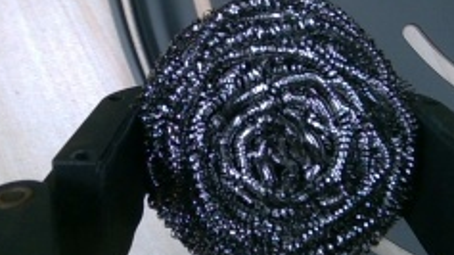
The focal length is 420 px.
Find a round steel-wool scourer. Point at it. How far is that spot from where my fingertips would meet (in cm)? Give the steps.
Where the fingertips would meet: pixel (258, 108), depth ~ 11.2 cm
Round steel-wool scourer: pixel (278, 117), depth ~ 6.8 cm
Forward = object depth - fingertip depth = 6.8 - 11.2 = -4.4 cm
Right of the fingertips ~ 0.0 cm
Down from the fingertips ~ -0.1 cm
Total distance = sqrt(forward**2 + right**2 + down**2) = sqrt((-4.4)**2 + 0.0**2 + (-0.1)**2) = 4.4 cm
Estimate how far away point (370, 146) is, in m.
0.069
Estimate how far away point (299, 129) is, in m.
0.068
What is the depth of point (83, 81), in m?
0.196
